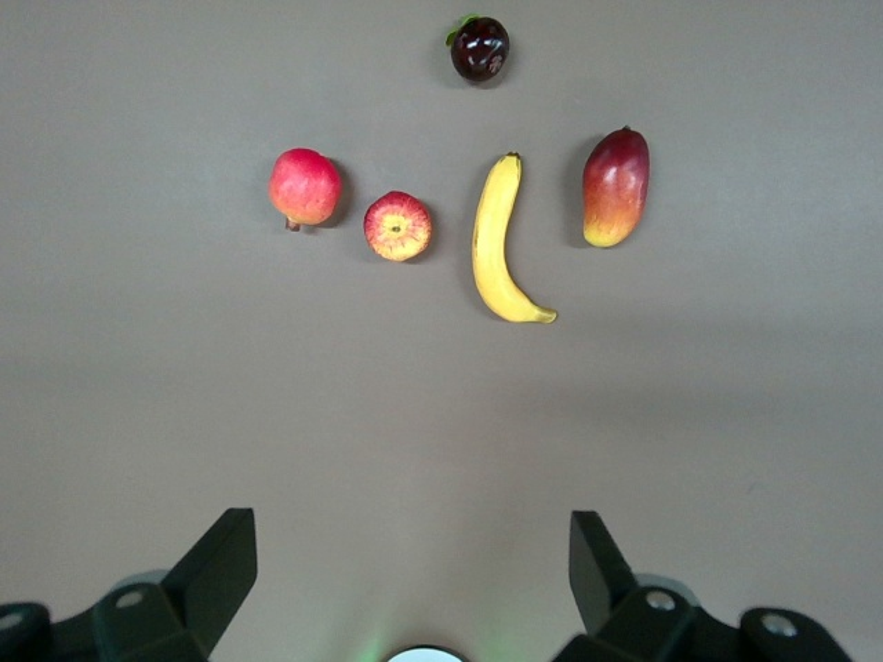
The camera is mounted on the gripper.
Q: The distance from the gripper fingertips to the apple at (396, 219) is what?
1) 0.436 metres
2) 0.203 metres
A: 1) 0.436 metres
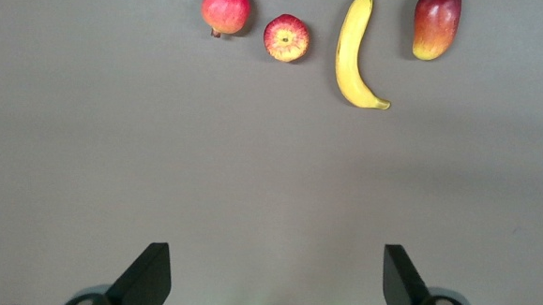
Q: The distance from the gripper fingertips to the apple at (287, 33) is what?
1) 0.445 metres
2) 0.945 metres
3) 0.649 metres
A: 1) 0.445 metres
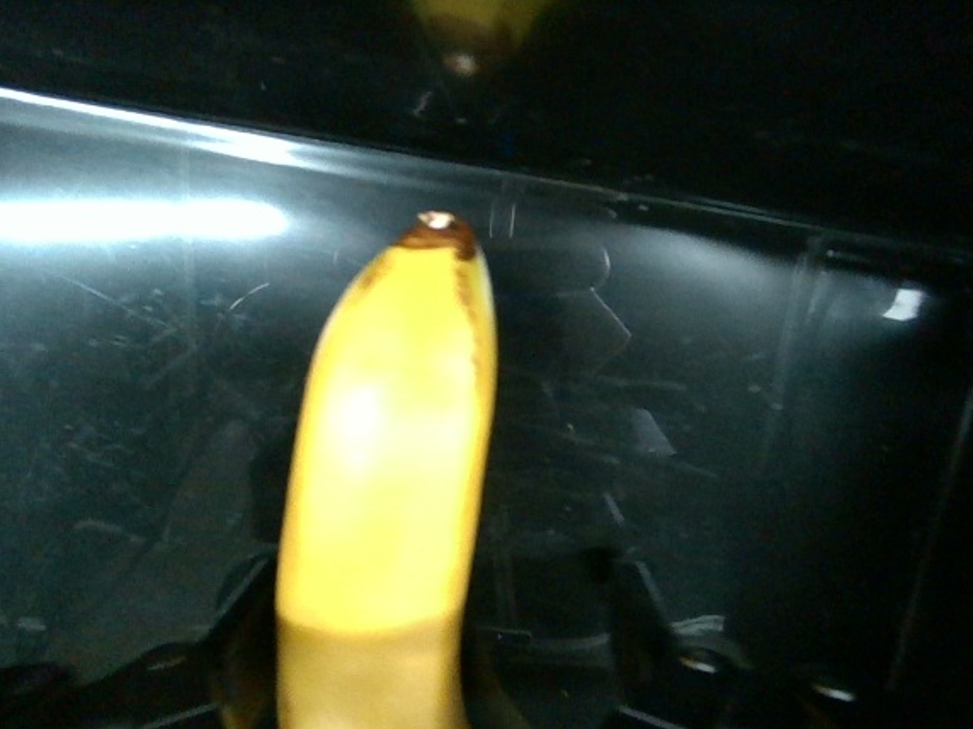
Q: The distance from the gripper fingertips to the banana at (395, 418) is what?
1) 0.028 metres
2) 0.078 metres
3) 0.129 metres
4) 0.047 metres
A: 2) 0.078 metres
